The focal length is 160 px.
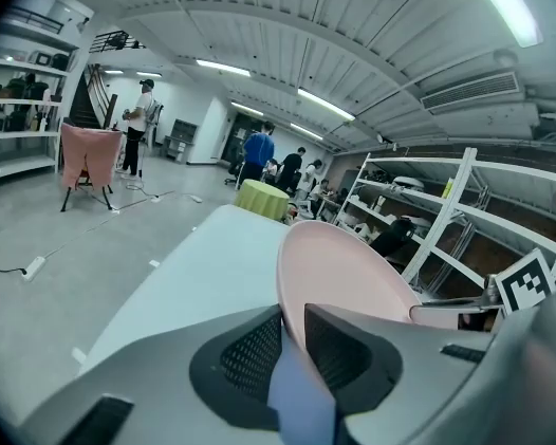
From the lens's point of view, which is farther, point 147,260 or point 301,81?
point 301,81

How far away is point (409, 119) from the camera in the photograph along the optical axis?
2.073 m

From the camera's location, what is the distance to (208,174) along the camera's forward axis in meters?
4.685

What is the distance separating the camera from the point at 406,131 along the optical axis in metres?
2.473

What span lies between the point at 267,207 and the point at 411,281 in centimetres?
170.3

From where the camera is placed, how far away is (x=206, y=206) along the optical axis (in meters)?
2.624

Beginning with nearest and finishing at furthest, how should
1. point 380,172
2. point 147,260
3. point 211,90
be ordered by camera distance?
point 147,260
point 380,172
point 211,90

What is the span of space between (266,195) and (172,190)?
197.9 centimetres

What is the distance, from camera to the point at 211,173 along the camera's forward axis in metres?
5.029

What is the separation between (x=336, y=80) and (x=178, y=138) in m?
4.836

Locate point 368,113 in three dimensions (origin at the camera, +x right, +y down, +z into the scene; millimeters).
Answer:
(1902, -2384, 2740)

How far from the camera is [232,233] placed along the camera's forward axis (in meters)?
0.508

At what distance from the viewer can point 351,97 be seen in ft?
8.168

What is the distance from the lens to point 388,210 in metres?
2.514

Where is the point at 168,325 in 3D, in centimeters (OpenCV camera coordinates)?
(-16.2, 14.8, 18.8)

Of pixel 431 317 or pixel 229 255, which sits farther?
pixel 229 255

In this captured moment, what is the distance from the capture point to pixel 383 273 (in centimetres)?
23.4

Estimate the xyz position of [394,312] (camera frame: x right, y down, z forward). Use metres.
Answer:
(0.181, 0.144, 0.193)

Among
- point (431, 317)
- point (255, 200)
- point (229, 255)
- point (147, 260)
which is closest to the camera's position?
point (431, 317)

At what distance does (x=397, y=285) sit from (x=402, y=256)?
7.701 ft

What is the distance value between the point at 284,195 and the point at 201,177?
3.216 meters

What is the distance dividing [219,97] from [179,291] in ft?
20.685

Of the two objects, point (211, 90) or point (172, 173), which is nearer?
point (172, 173)
